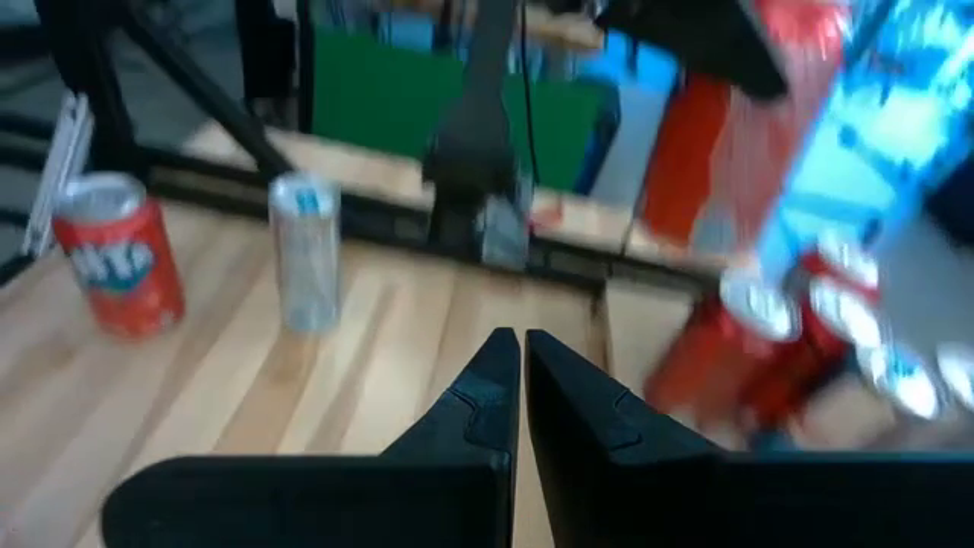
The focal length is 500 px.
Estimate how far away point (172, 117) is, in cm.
201.0
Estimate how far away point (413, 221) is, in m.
0.561
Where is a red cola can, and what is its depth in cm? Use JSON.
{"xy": [110, 229], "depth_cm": 33.3}
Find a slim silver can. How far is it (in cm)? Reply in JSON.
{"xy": [306, 197], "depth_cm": 36.9}
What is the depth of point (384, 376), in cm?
42.1
